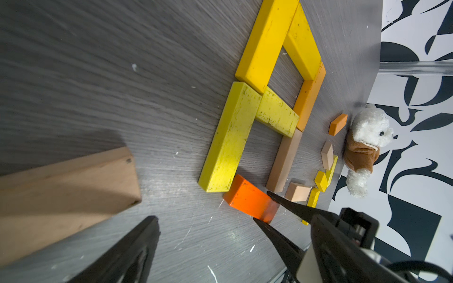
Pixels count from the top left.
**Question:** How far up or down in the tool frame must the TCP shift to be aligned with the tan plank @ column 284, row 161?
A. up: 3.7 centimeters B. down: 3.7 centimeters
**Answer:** B. down: 3.7 centimeters

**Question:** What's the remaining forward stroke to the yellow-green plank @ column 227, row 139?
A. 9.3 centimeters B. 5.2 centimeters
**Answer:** B. 5.2 centimeters

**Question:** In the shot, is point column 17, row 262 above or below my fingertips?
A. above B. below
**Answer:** B. below

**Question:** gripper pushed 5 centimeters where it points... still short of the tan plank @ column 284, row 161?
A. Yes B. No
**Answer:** A. Yes

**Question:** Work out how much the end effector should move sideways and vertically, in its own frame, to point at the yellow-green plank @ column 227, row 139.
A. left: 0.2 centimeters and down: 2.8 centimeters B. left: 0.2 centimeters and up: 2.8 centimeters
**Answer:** B. left: 0.2 centimeters and up: 2.8 centimeters

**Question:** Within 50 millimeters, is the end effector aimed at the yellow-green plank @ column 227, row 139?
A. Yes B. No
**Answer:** A. Yes

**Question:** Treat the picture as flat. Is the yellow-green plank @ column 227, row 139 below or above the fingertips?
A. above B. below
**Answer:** A. above

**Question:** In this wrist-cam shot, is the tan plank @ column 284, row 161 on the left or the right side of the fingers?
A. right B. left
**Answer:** A. right

